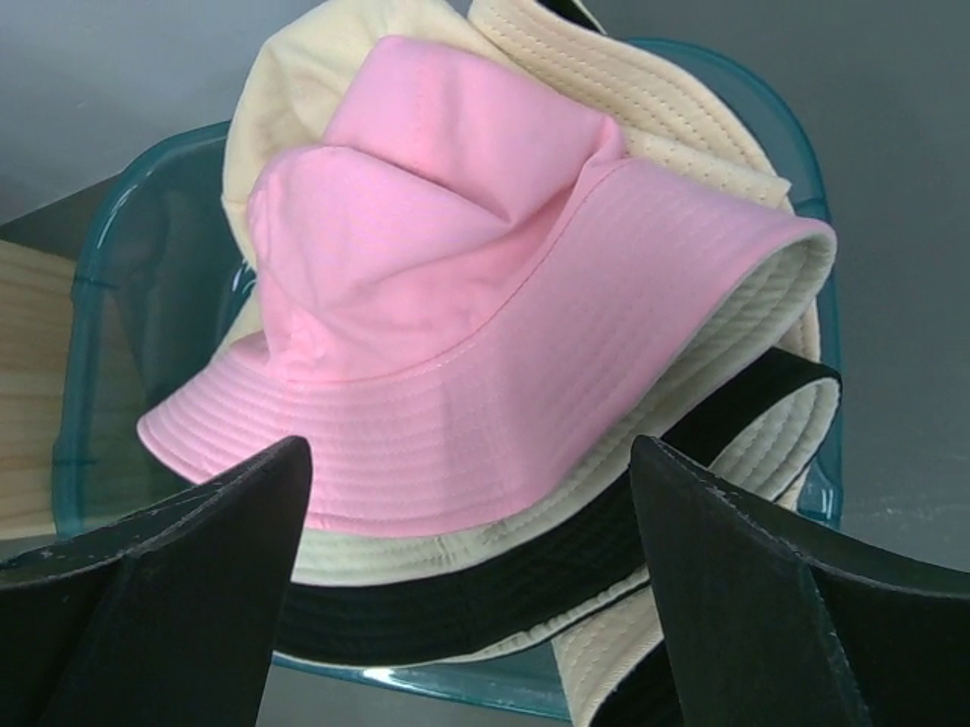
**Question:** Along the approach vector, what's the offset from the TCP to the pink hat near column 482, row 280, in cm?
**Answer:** 6.7 cm ahead.

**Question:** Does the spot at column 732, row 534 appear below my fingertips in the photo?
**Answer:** Yes.

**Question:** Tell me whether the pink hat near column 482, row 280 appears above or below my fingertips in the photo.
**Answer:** In the photo, the pink hat near column 482, row 280 is above the fingertips.

